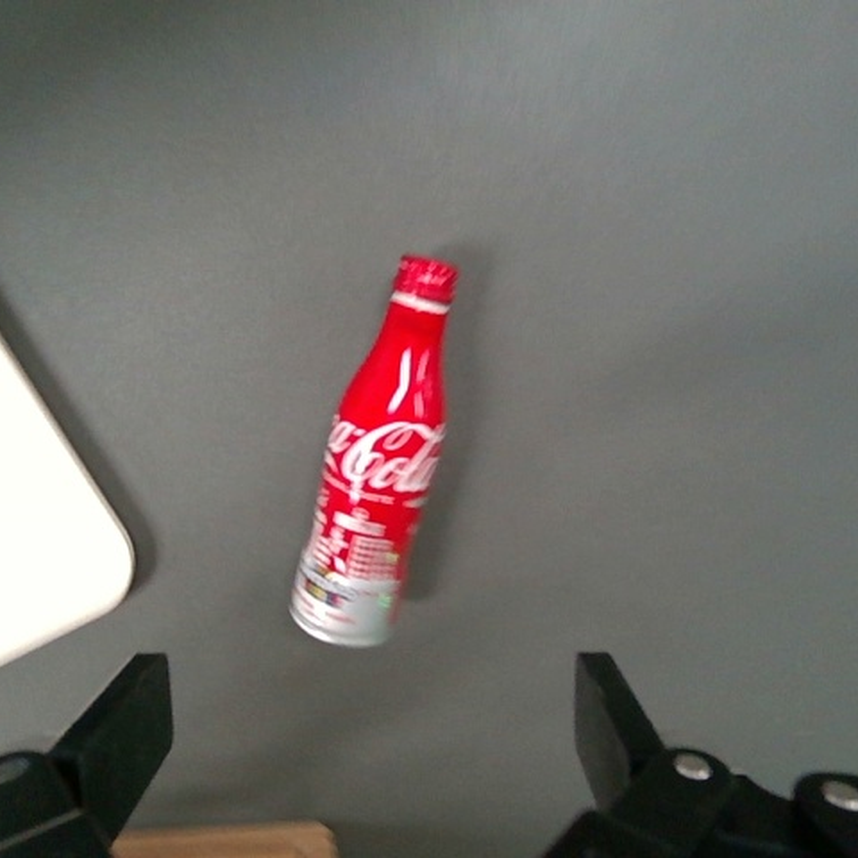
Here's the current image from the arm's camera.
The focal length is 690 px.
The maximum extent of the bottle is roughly 0.185 m.
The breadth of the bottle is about 0.049 m.
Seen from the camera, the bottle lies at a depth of 0.300 m.
